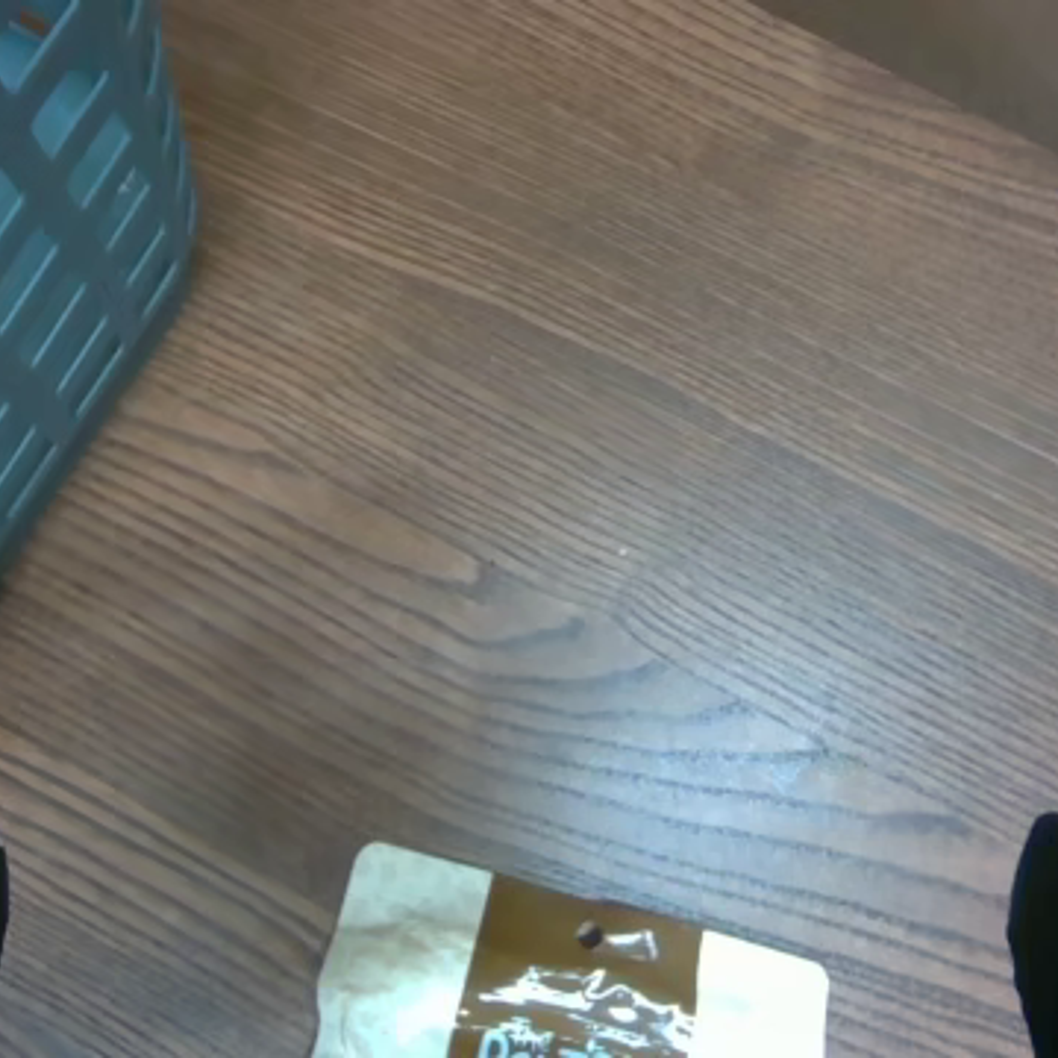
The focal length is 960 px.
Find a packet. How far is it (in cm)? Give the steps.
Pixel: (486, 968)
Endpoints: (330, 950), (774, 950)
Size in the image = 774 - 330 = 444 px
True size ~ 14.1 cm
Distance = focal length * true size / size in the image = 960 * 14.1 / 444 = 30.5 cm
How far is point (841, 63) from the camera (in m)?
0.380
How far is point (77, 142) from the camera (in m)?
0.227
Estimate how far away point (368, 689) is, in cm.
31.8
